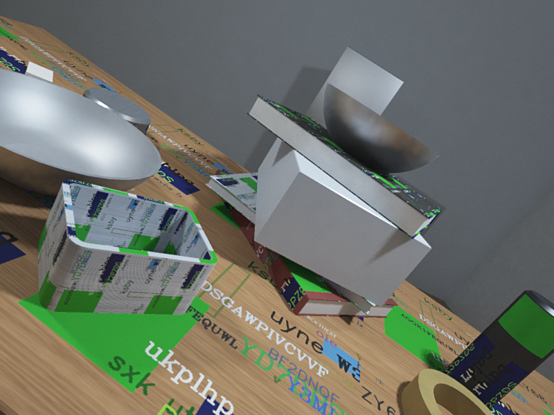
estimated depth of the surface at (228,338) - 0.277 metres
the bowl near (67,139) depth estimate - 0.373 metres
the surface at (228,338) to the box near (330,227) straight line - 0.140 metres
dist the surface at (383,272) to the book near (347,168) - 0.112 metres
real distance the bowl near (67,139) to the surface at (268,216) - 0.218 metres
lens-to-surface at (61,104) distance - 0.374 metres
